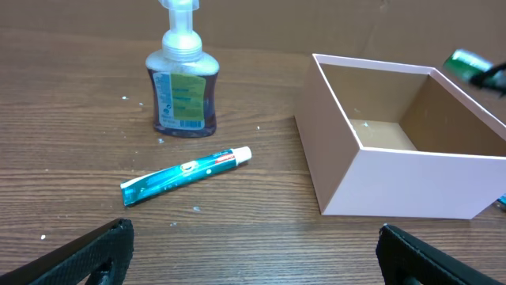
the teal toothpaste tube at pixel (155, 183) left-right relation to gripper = left
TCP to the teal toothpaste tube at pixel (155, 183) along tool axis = 151 millimeters
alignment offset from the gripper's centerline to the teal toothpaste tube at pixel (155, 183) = 102 millimeters left and 83 millimeters down
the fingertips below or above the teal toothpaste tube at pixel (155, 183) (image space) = below
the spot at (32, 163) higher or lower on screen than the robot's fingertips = higher
